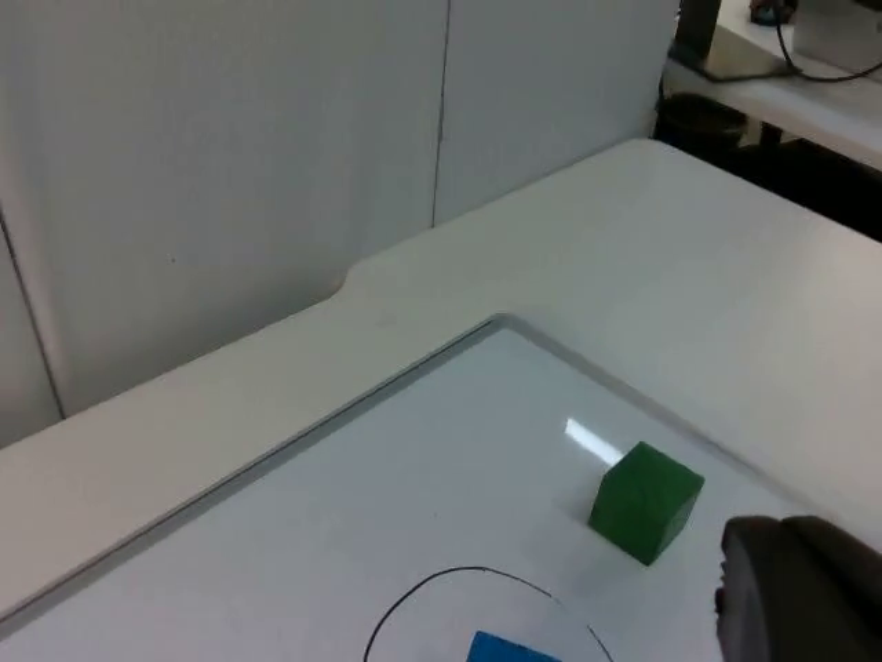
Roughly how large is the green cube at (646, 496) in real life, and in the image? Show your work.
Real size ~ 6.8 cm
Opposite edges: (616, 545), (670, 458)
Size in pixels = sqrt((670 - 616)**2 + (545 - 458)**2) = 102 px
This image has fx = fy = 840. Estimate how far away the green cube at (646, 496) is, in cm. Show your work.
Distance from the camera = focal length * real size / size in pixels = 840 * 6.8 / 102 = 56.0 cm
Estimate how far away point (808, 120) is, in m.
1.169
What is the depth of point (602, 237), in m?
0.887
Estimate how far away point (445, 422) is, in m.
0.647
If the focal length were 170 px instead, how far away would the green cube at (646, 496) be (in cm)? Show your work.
Distance from the camera = focal length * real size / size in pixels = 170 * 6.8 / 102 = 11.3 cm
